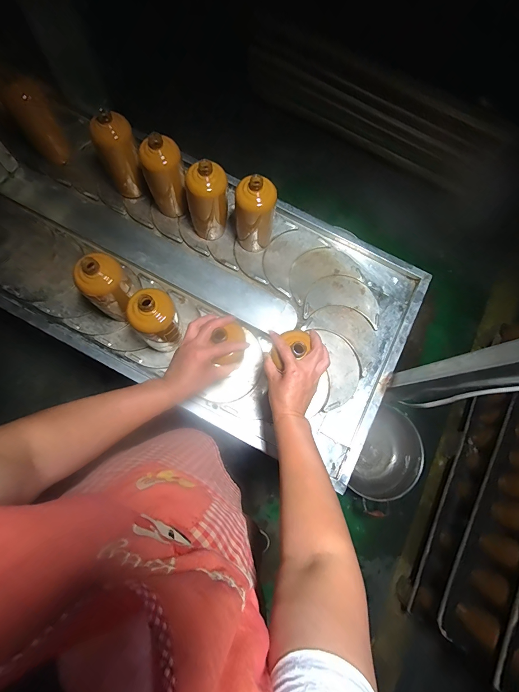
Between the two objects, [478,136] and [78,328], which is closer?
[78,328]

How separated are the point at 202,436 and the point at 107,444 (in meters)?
0.326

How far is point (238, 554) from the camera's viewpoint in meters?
0.419

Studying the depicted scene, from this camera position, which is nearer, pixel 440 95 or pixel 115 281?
pixel 115 281

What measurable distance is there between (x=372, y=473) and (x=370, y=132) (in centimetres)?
146.9

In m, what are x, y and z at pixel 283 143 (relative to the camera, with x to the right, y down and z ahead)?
(0.114, -0.967, 1.532)

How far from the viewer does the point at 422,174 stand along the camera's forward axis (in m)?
1.488

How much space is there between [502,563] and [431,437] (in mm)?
579

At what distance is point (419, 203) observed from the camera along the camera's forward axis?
5.079 ft

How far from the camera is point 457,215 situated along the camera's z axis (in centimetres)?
147.2

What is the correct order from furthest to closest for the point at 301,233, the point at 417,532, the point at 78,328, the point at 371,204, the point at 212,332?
the point at 371,204 → the point at 417,532 → the point at 301,233 → the point at 78,328 → the point at 212,332

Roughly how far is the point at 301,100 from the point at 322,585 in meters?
1.694

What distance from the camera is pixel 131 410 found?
44.7 centimetres

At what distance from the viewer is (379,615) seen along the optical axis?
1186mm

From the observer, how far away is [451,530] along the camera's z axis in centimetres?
111.3

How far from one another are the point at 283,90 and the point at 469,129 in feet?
2.568

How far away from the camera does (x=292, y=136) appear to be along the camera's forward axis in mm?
1511

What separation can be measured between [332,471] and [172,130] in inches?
56.33

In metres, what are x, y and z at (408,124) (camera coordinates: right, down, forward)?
(0.645, -0.961, 1.391)

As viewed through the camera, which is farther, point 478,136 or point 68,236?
point 478,136

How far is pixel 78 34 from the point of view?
754 mm

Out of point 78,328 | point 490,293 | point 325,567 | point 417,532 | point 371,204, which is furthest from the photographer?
point 371,204

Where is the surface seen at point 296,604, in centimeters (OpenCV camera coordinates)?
(3.3, 23.2, 28.9)
